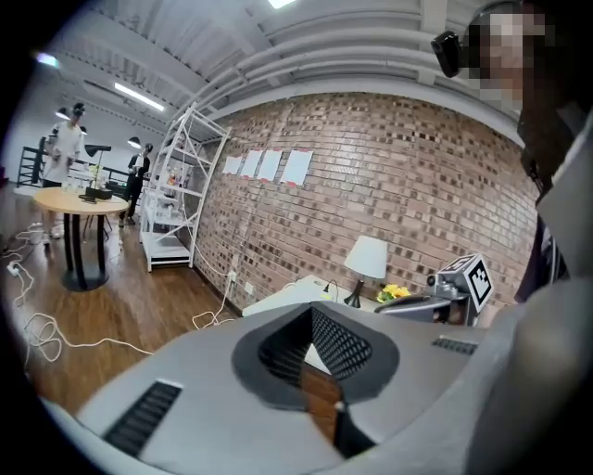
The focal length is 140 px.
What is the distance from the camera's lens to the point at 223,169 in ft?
4.79

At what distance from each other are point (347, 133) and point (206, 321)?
1.95 m

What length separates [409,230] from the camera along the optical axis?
729 mm

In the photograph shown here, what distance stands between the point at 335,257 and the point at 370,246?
12.59 inches

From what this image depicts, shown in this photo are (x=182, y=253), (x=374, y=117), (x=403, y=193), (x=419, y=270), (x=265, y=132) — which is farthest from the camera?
(x=182, y=253)

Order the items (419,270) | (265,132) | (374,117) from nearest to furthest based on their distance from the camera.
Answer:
(419,270), (374,117), (265,132)

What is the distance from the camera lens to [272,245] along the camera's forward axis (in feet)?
3.58

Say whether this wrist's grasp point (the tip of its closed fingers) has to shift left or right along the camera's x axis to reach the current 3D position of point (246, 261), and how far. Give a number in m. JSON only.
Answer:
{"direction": "left", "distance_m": 0.543}

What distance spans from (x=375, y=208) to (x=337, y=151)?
1.656 feet

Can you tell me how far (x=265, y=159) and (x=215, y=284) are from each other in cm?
144.3

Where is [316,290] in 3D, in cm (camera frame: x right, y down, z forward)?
(5.3, 30.2, 70.1)

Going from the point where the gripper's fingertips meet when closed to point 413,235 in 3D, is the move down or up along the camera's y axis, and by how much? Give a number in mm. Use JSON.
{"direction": "up", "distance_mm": 41}

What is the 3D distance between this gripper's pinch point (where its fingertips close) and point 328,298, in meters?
0.60

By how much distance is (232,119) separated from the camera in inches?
61.80

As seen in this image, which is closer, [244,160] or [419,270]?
[419,270]

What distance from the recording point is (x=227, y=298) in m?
1.28

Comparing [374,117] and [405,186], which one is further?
[374,117]

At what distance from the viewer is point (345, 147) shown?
91.6 cm

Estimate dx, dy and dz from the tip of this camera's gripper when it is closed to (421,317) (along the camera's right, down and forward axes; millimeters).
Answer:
(134, 51, 18)

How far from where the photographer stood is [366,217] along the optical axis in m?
0.84

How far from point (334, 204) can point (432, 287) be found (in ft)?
2.61

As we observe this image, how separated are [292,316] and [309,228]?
89.9 centimetres

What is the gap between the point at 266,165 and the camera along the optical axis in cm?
118.6

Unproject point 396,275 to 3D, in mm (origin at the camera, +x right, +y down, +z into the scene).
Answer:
(538, 252, 739)

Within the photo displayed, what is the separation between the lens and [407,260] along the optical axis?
72.0cm

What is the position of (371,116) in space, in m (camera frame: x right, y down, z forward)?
(0.504, -0.912, 0.845)

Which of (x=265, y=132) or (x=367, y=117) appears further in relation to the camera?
(x=265, y=132)
